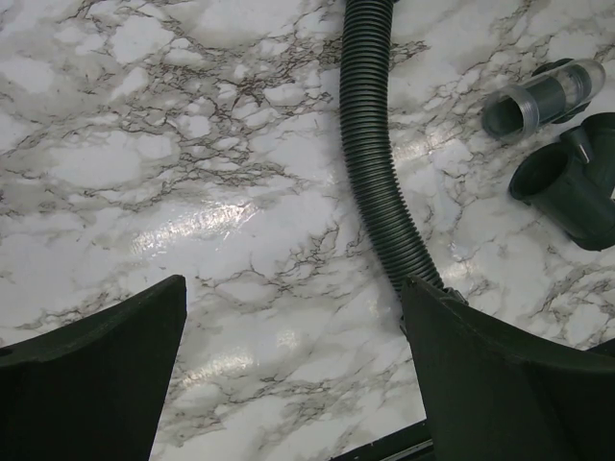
L/R offset to the black ribbed flexible hose: 3.7 in to the right
the black ribbed flexible hose depth estimate: 13.8 in
